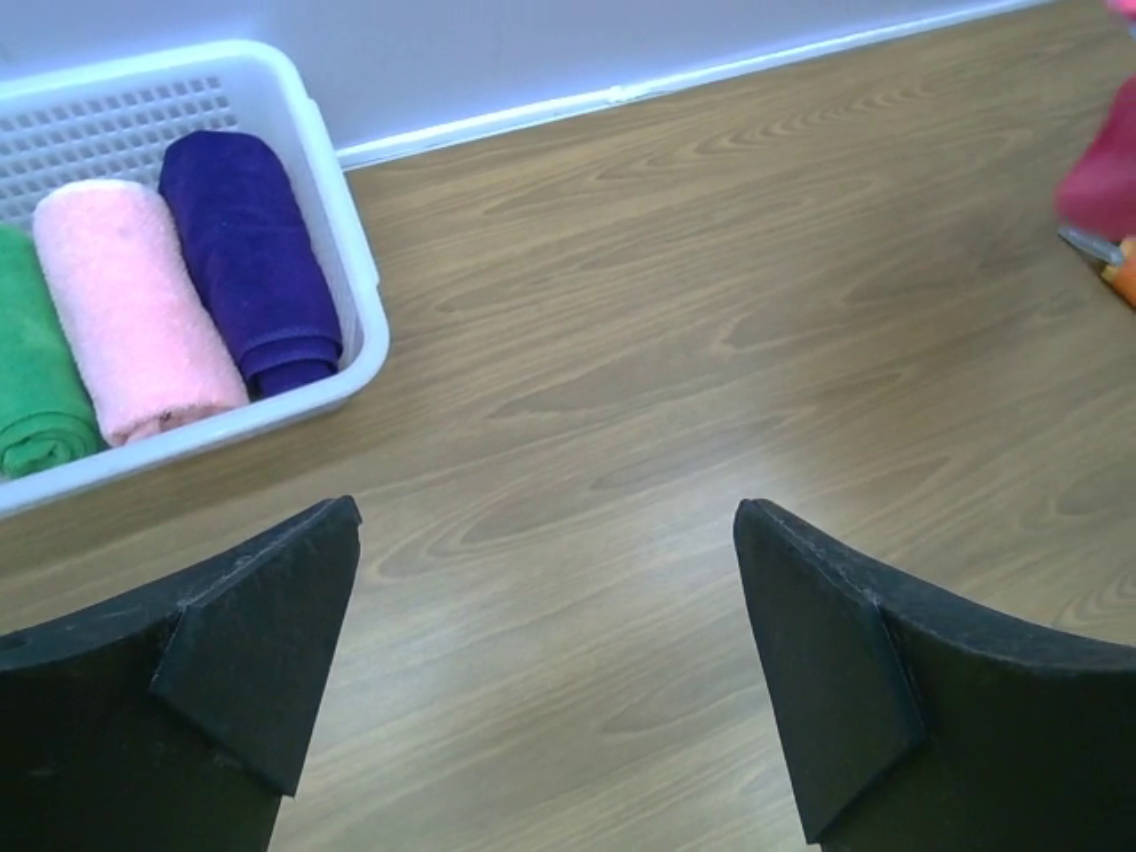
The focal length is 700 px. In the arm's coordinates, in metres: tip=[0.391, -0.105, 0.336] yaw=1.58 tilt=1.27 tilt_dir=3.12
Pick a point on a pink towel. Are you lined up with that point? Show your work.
Pink towel: at (151, 355)
Where the gripper would land if lowered vertically: (520, 647)
Gap right in the image ≈ -0.216 m
Gap up in the image ≈ 0.151 m
Image right, in the arm's axes = (cos(yaw), sin(yaw)) = (cos(1.58), sin(1.58)) = (-0.009, 1.000)
Image up, in the arm's axes = (-sin(yaw), cos(yaw)) = (-1.000, -0.009)
Move = gap right · image right + gap up · image up = -0.216 · (-0.009, 1.000) + 0.151 · (-1.000, -0.009) = (-0.149, -0.217) m
Target = tip + move = (0.391, -0.105) + (-0.149, -0.217) = (0.242, -0.322) m
Length of the move = √((-0.149)² + (-0.217)²) = 0.263 m
Lined up (within 0.02 m)? 0.263 ≥ 0.02, so no
